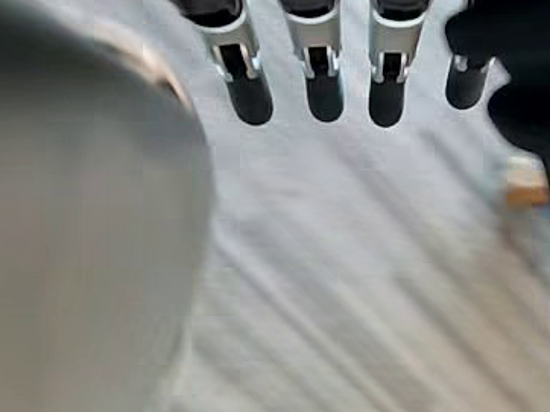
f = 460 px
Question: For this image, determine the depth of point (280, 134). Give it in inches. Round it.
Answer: The estimated depth of point (280, 134) from the camera is 23 inches.

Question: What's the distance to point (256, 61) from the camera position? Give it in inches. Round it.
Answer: The camera is separated from point (256, 61) by 6 inches.

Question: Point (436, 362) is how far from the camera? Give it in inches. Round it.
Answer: The depth of point (436, 362) is 25 inches.

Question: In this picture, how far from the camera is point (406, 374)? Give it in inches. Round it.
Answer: The estimated depth of point (406, 374) from the camera is 24 inches.

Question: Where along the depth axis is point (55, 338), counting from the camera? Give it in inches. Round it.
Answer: From the viewpoint of this photo, point (55, 338) is 8 inches away.

